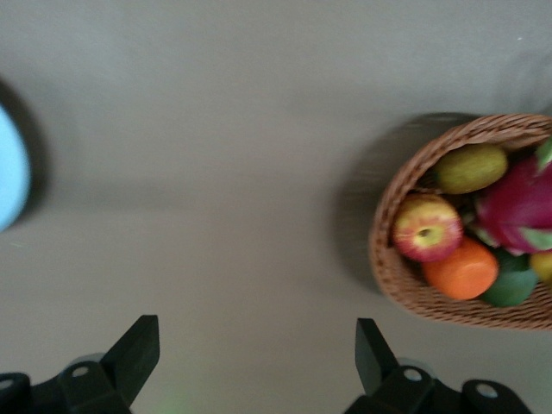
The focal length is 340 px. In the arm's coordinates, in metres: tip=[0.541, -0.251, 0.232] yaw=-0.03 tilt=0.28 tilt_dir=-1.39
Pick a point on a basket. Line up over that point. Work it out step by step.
Basket: pixel (516, 131)
Spot straight below the gripper: (256, 191)
Offset right in the image ≈ 0.248 m
Offset up in the image ≈ 0.072 m
Image right, in the arm's axes = (cos(yaw), sin(yaw)) = (cos(-0.03), sin(-0.03)) = (1.000, -0.030)
Image up, in the arm's axes = (-sin(yaw), cos(yaw)) = (0.030, 1.000)
Move = offset right × image right + offset up × image up = 0.248 × (1.000, -0.030) + 0.072 × (0.030, 1.000) = (0.250, 0.065) m
Goal = tip + move = (0.541, -0.251) + (0.250, 0.065) = (0.791, -0.186) m
Length of the move = √(0.250² + 0.065²) = 0.258 m
Lined up before moving (within 0.02 m)? 0.258 ≥ 0.02, so no
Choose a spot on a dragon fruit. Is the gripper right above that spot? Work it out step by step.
Dragon fruit: pixel (514, 206)
Spot straight below the gripper: (256, 191)
Offset right in the image ≈ 0.246 m
Offset up in the image ≈ 0.004 m
Image right, in the arm's axes = (cos(yaw), sin(yaw)) = (cos(-0.03), sin(-0.03)) = (1.000, -0.030)
Image up, in the arm's axes = (-sin(yaw), cos(yaw)) = (0.030, 1.000)
Move = offset right × image right + offset up × image up = 0.246 × (1.000, -0.030) + 0.004 × (0.030, 1.000) = (0.246, -0.003) m
Goal = tip + move = (0.541, -0.251) + (0.246, -0.003) = (0.787, -0.254) m
Length of the move = √(0.246² + (-0.003)²) = 0.246 m
Lined up (within 0.02 m)? 0.246 ≥ 0.02, so no
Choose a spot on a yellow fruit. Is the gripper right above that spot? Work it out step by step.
Yellow fruit: pixel (470, 167)
Spot straight below the gripper: (256, 191)
Offset right in the image ≈ 0.206 m
Offset up in the image ≈ 0.039 m
Image right, in the arm's axes = (cos(yaw), sin(yaw)) = (cos(-0.03), sin(-0.03)) = (1.000, -0.030)
Image up, in the arm's axes = (-sin(yaw), cos(yaw)) = (0.030, 1.000)
Move = offset right × image right + offset up × image up = 0.206 × (1.000, -0.030) + 0.039 × (0.030, 1.000) = (0.207, 0.033) m
Goal = tip + move = (0.541, -0.251) + (0.207, 0.033) = (0.748, -0.218) m
Length of the move = √(0.207² + 0.033²) = 0.210 m
Lined up (within 0.02 m)? 0.210 ≥ 0.02, so no
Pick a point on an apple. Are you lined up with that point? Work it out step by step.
Apple: pixel (428, 232)
Spot straight below the gripper: (256, 191)
Offset right in the image ≈ 0.172 m
Offset up in the image ≈ -0.026 m
Image right, in the arm's axes = (cos(yaw), sin(yaw)) = (cos(-0.03), sin(-0.03)) = (1.000, -0.030)
Image up, in the arm's axes = (-sin(yaw), cos(yaw)) = (0.030, 1.000)
Move = offset right × image right + offset up × image up = 0.172 × (1.000, -0.030) + (-0.026) × (0.030, 1.000) = (0.171, -0.031) m
Goal = tip + move = (0.541, -0.251) + (0.171, -0.031) = (0.712, -0.282) m
Length of the move = √(0.171² + (-0.031)²) = 0.174 m
Lined up (within 0.02 m)? 0.174 ≥ 0.02, so no
